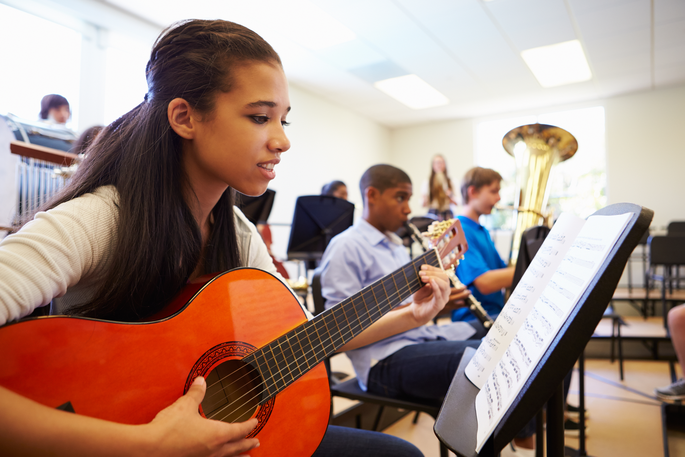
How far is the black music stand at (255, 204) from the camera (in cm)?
303.3
